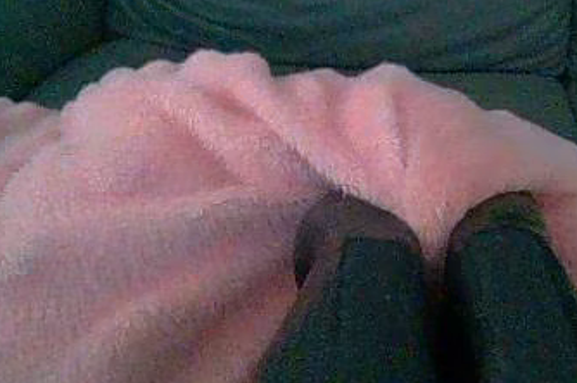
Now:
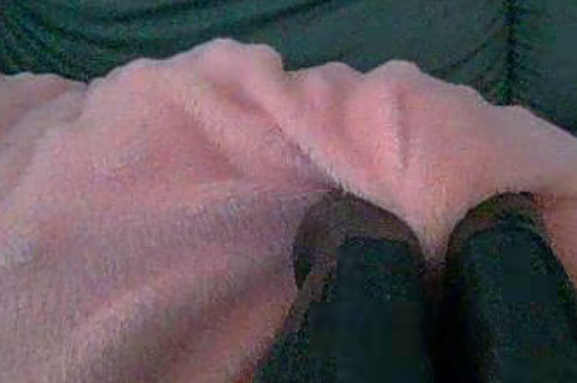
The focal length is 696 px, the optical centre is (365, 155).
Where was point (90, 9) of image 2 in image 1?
out of view
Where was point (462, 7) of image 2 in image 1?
out of view
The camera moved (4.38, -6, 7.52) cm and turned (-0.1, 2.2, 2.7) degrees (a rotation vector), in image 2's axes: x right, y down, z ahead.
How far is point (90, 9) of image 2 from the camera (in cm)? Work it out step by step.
In image 1: out of view, so can't triangulate
Depth by eye ≈ 60.3 cm
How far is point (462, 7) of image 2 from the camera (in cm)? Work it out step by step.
In image 1: out of view, so can't triangulate
Depth by eye ≈ 62.2 cm
